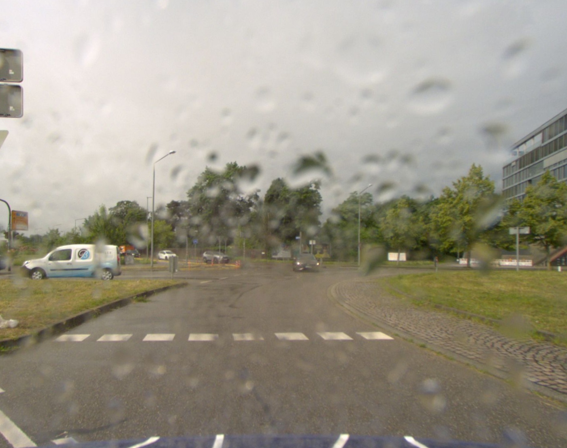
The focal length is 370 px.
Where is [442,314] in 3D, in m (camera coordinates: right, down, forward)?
(3.52, 2.09, 9.10)

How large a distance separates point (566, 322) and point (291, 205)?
51.8 metres

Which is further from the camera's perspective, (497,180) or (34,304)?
(497,180)

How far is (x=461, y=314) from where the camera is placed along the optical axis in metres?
8.83

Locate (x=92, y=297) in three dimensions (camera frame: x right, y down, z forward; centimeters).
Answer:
(-575, 218, 1007)

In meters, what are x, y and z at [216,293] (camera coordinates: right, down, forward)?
(-2.56, 2.59, 13.33)

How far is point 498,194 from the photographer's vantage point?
52576mm

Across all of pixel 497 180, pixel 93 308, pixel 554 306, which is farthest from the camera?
pixel 497 180

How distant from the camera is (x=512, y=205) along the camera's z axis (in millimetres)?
53901

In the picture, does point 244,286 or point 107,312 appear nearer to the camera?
point 107,312

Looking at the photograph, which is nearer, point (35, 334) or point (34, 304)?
point (35, 334)

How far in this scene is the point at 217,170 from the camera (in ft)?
240

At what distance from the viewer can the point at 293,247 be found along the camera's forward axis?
64478 millimetres

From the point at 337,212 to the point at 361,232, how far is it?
1330cm

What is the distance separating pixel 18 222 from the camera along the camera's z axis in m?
25.6

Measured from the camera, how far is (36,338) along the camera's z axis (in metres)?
5.52

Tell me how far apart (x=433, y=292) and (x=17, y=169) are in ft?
40.5

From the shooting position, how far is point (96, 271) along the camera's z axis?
53.2 feet

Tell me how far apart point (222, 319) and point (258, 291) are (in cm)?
551

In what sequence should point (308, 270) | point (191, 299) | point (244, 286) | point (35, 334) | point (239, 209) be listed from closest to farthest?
point (35, 334)
point (191, 299)
point (244, 286)
point (308, 270)
point (239, 209)

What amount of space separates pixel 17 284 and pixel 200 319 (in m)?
9.21

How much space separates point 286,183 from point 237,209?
14586 mm

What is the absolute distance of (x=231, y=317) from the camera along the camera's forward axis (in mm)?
8589
